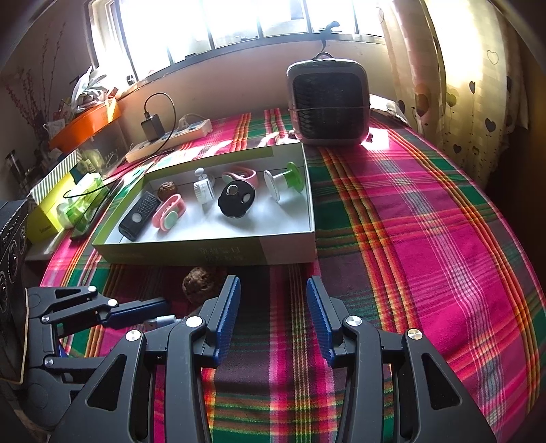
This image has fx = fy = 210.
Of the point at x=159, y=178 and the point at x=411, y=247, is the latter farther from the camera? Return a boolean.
False
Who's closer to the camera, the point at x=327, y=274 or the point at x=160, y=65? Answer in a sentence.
The point at x=327, y=274 is the nearer one.
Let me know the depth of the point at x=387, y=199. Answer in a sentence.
The camera is 197 millimetres from the point at x=387, y=199.
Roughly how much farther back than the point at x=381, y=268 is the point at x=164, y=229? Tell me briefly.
by 67 millimetres
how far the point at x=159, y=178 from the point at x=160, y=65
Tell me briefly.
Roughly 506 millimetres in a straight line.
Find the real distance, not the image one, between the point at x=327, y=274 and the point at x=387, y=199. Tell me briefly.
About 112 millimetres, straight-line.
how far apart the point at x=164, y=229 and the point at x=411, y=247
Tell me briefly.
Best guess: 250 millimetres.
